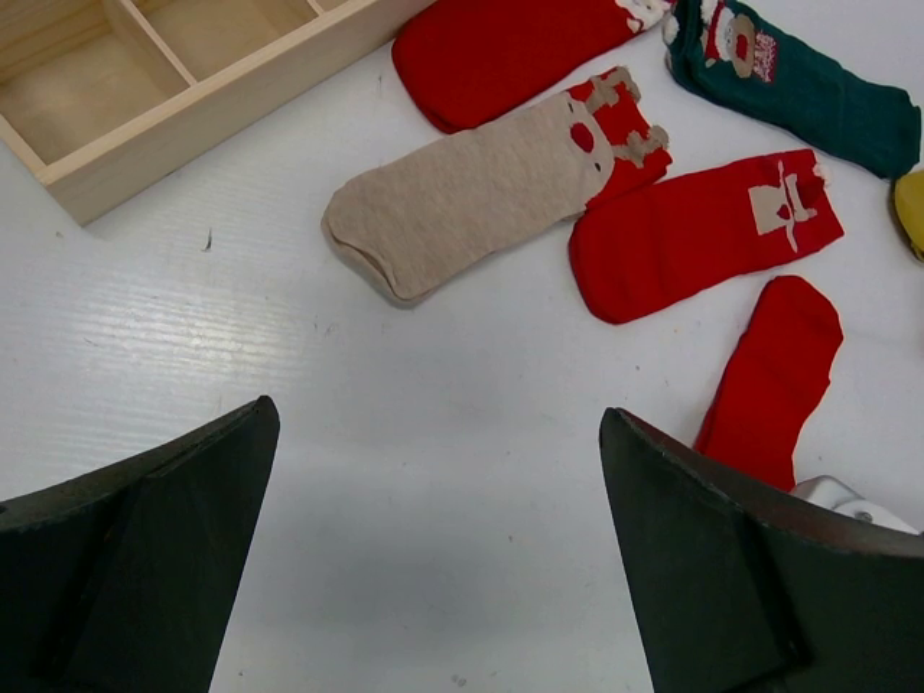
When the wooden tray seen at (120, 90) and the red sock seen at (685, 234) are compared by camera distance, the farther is the red sock.
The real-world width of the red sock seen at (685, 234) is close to 0.08 m.
